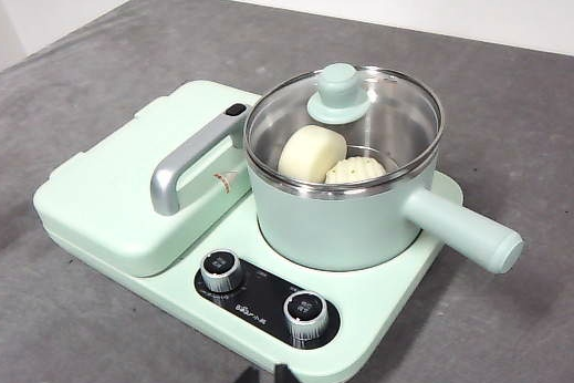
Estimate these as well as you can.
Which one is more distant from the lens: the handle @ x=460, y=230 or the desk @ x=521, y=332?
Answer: The desk is deeper.
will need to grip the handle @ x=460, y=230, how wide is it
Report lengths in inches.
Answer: Around 1.1 inches, I'd say.
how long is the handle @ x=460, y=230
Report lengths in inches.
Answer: 3.4 inches end to end.
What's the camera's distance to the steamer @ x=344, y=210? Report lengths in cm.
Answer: Roughly 36.4 centimeters from the viewpoint.
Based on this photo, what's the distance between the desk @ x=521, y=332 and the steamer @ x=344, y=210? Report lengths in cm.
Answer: roughly 19.2 centimeters
